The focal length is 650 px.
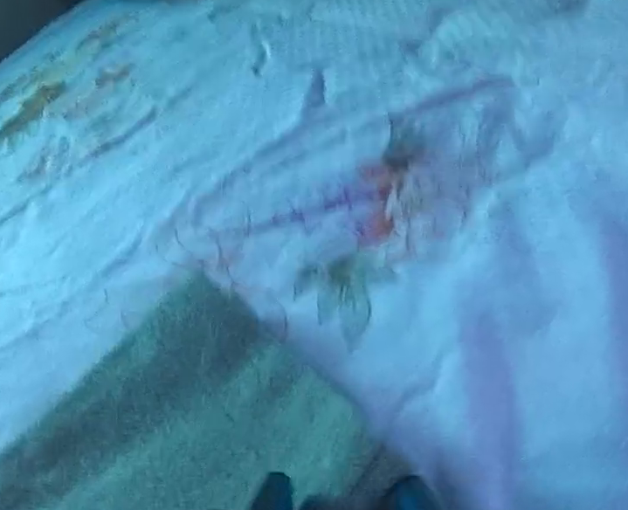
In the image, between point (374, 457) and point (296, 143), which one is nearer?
point (374, 457)

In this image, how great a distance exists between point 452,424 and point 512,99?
186 mm

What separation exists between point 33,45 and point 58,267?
94.7 cm

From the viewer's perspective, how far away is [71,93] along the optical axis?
652 mm

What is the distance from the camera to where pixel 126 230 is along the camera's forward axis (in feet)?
1.153

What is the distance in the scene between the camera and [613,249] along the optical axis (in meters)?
0.203

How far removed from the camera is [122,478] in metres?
0.189

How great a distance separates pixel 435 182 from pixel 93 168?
0.280 meters

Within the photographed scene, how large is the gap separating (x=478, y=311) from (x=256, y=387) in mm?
77

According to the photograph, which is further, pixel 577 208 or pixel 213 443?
pixel 577 208

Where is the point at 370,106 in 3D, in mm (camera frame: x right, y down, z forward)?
(30, -81, 348)

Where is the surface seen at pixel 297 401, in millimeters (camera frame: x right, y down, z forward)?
(-5, 43, 188)

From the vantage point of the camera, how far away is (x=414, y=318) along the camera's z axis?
218 mm

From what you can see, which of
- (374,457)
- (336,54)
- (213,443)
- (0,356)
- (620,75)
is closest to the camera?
(374,457)

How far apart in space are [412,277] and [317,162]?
0.107 metres

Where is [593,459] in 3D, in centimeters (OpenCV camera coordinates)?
(7.3, 5.2, 15.3)

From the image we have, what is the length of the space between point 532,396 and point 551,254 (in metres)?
0.059

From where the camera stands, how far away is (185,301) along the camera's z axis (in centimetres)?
25.3

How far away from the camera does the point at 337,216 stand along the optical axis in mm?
282

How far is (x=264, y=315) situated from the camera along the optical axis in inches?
9.97

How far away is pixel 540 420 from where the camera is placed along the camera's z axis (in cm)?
16.8

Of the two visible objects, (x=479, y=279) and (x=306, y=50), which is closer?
(x=479, y=279)

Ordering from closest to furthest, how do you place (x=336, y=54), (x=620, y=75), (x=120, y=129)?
(x=620, y=75) < (x=336, y=54) < (x=120, y=129)
